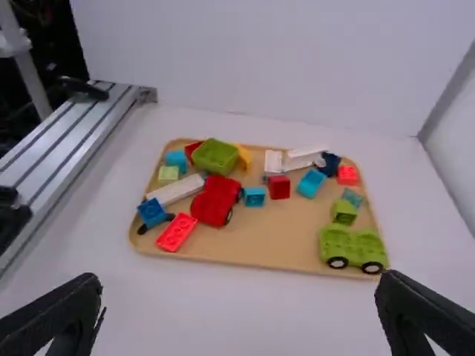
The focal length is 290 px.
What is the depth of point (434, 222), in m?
0.498
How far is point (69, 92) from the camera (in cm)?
62.3
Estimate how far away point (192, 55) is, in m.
0.619
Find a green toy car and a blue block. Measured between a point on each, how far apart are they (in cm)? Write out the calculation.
Green toy car: pixel (344, 248), depth ≈ 40.7 cm
Blue block: pixel (254, 196), depth ≈ 47.1 cm
Offset in the image plane ≈ 14.1 cm
Depth offset = 47.1 − 40.7 = 6.4 cm
Total distance = √(offset in the image plane² + depth offset²) = √(14.1² + 6.4²) = 15.5 cm
